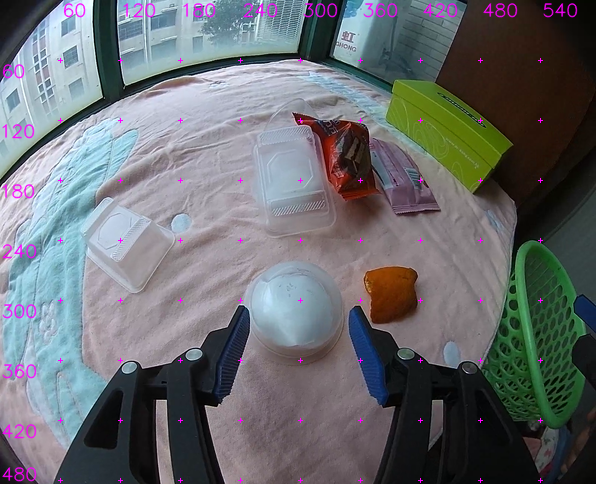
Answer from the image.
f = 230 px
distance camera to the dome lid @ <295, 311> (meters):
0.122
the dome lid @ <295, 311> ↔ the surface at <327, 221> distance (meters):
0.081
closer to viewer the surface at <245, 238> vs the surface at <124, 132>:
surface at <245, 238>
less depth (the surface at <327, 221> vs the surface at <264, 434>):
surface at <264, 434>
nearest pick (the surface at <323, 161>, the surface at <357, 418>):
surface at <357, 418>
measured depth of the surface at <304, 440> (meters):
0.105
